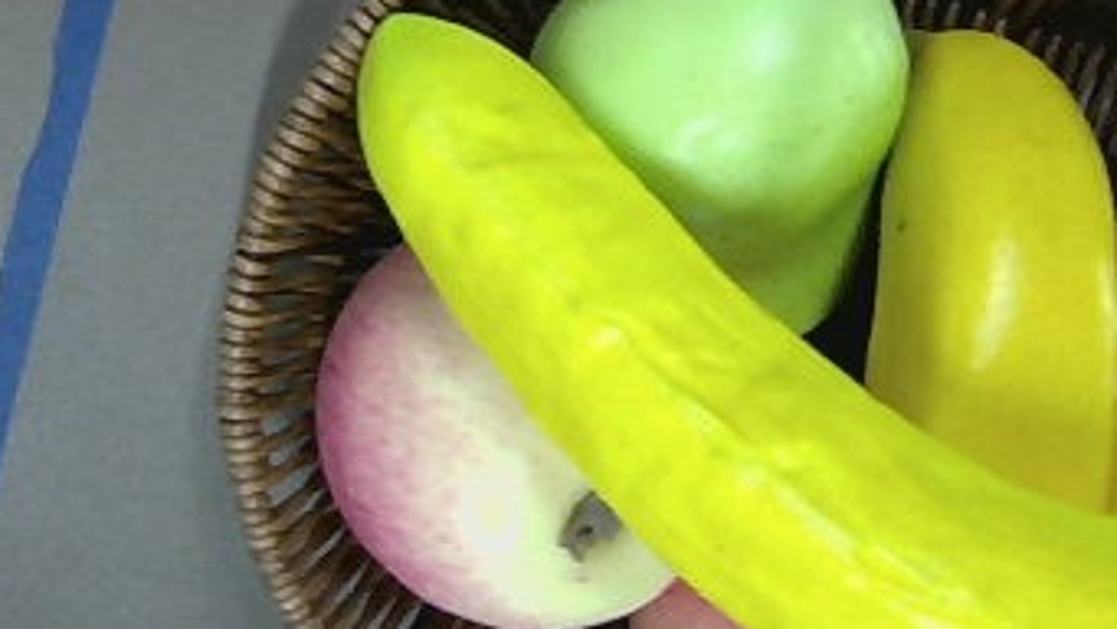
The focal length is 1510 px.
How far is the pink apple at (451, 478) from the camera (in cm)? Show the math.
Physical size ≈ 7.2 cm
Opposite edges: (332, 332), (572, 627)
Apparent size = sqrt((572 - 332)^2 + (627 - 332)^2) = 380 px
Distance from the camera = focal length * physical size / apparent size = 1510 * 7.2 / 380 = 28.6 cm
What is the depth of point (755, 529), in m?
0.23
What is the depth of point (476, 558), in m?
0.28
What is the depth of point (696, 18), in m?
0.27
